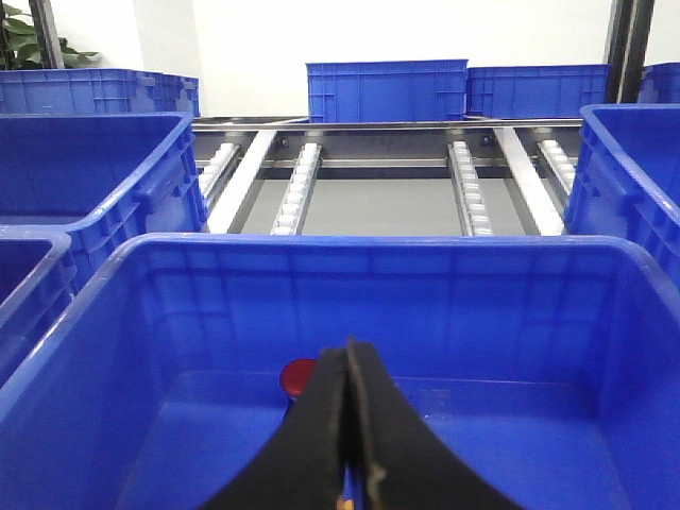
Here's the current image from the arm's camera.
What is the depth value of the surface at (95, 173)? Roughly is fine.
approximately 76 cm
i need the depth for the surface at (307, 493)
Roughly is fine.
approximately 6 cm
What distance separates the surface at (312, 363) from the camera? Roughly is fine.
approximately 43 cm
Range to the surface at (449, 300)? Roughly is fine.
approximately 45 cm
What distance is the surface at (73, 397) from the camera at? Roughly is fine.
approximately 36 cm
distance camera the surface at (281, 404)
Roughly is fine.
approximately 48 cm
